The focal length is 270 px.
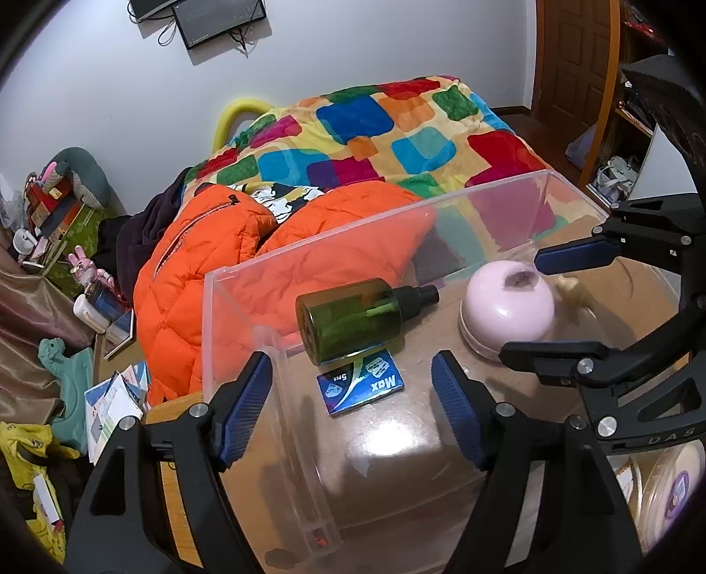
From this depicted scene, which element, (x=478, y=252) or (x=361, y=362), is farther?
(x=478, y=252)

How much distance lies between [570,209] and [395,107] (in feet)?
1.793

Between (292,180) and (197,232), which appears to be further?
(292,180)

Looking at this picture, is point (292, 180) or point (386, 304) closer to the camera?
point (386, 304)

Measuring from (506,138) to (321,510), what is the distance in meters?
0.679

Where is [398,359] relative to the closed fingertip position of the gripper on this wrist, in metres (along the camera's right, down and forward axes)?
(0.029, 0.013, 0.038)

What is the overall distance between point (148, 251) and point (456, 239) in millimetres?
711

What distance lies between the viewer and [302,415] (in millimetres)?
156

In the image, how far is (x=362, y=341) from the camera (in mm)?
153

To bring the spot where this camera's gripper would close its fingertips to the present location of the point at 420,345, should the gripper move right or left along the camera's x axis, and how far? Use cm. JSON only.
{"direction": "right", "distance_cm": 4.4}

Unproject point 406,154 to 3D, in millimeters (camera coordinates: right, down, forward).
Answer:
(115, -286, 537)

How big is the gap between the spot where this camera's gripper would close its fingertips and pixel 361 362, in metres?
0.031

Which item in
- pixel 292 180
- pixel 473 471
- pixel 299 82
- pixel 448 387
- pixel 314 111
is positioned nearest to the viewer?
pixel 448 387

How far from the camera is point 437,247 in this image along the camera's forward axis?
6.83 inches

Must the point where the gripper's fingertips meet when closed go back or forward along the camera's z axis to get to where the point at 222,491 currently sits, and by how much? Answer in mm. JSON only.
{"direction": "back", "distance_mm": 84}

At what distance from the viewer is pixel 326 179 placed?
538 mm

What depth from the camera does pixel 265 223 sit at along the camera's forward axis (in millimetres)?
269

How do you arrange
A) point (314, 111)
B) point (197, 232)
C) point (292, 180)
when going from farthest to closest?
point (314, 111)
point (292, 180)
point (197, 232)

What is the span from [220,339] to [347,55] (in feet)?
5.210

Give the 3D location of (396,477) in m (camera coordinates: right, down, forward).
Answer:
(0.024, 0.108, 0.123)

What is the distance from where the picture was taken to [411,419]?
0.143 m

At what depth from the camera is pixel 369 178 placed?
1.750 ft

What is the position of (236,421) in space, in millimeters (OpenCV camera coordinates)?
(-37, 44, 73)

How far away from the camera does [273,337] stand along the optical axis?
0.181 m

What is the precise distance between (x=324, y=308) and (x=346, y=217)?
14.3 cm

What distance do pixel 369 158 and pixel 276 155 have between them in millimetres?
208

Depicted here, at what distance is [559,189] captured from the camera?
15.3 cm
